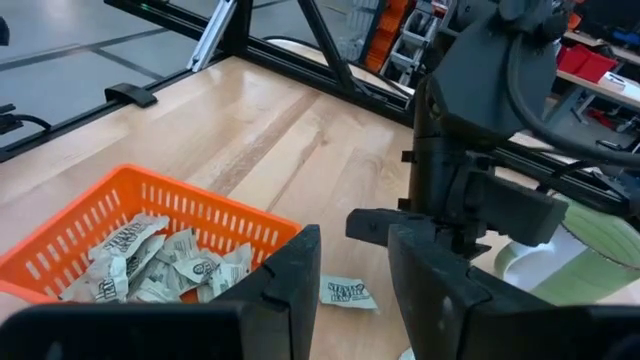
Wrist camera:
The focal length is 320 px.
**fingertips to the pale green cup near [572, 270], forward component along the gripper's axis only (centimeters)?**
12.7

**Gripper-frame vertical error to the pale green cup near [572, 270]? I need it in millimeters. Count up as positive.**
-105

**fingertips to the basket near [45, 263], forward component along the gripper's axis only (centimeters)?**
7.4

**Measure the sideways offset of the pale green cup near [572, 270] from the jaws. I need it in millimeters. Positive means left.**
-197

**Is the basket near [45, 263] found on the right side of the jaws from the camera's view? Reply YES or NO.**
NO

